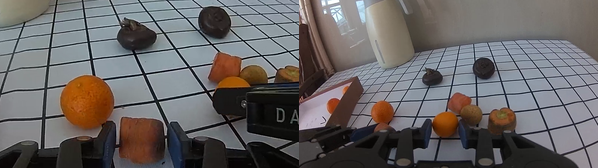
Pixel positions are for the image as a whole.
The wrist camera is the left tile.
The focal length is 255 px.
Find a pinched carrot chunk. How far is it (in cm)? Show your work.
Position in the image: (141, 139)
Opposite edges: (141, 164), (143, 117)
Apparent size = sqrt((143 - 141)^2 + (164 - 117)^2) = 47 px
True size ≈ 2.6 cm
Depth = focal length * true size / apparent size = 255 * 2.6 / 47 = 14.1 cm
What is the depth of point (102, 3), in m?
0.42
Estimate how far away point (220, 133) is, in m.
0.18
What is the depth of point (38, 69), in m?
0.25
